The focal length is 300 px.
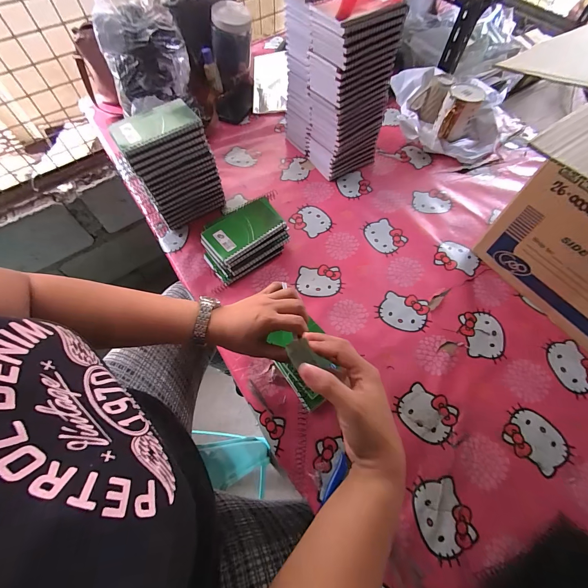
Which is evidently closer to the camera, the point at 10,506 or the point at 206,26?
the point at 10,506

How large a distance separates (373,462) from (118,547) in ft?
0.661

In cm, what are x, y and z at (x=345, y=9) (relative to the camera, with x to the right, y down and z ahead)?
(8.3, -46.2, 48.7)

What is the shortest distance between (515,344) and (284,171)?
566mm

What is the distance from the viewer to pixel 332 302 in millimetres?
536

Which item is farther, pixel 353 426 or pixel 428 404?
pixel 428 404

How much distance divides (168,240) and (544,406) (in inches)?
27.55

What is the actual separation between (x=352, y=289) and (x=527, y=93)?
4.300 ft

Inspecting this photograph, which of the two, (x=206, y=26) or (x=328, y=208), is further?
(x=206, y=26)

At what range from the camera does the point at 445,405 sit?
45.2 centimetres

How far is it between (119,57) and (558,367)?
39.20 inches

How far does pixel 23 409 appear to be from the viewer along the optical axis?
205 millimetres

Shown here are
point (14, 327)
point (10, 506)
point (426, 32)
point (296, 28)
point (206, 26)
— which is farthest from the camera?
point (426, 32)

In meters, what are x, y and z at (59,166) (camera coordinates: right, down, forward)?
(-0.712, -0.387, 0.909)

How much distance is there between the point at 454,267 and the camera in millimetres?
561

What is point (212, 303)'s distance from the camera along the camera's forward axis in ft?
1.302

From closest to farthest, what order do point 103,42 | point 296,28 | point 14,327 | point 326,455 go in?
point 14,327 < point 326,455 < point 296,28 < point 103,42

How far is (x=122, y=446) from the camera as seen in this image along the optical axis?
23.2 centimetres

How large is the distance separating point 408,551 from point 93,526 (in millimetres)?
375

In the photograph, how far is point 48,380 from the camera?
22.9 centimetres

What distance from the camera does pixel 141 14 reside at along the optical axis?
581 mm

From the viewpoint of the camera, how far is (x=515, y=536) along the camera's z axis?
378mm

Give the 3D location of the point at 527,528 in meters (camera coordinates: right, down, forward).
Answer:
(0.298, 0.299, 0.383)
